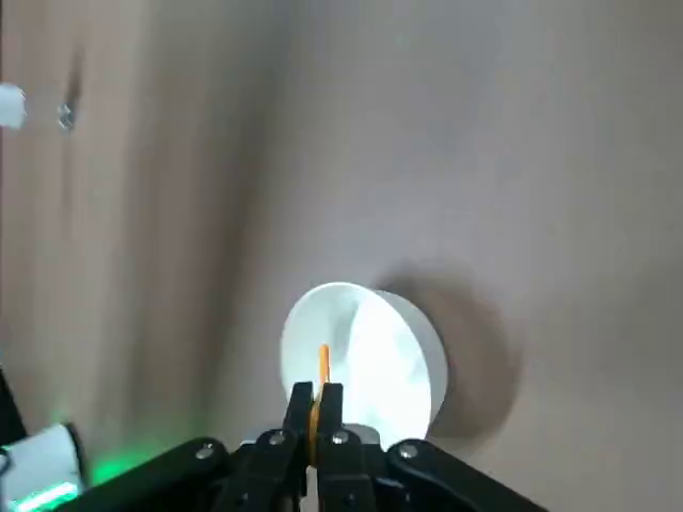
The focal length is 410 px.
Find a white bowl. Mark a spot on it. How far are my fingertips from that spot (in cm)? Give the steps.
Where the fingertips would meet: pixel (320, 402), depth ≈ 15.6 cm
White bowl: pixel (387, 357), depth ≈ 29.1 cm
Forward = object depth − fingertip depth = 29.1 − 15.6 = 13.5 cm
Right of the fingertips ≈ 4.0 cm
Down from the fingertips ≈ 1.6 cm
Straight-line distance = √(forward² + right² + down²) = √(13.5² + 4.0² + 1.6²) = 14.2 cm
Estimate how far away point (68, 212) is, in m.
0.748
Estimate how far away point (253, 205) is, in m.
0.393
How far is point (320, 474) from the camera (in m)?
0.095
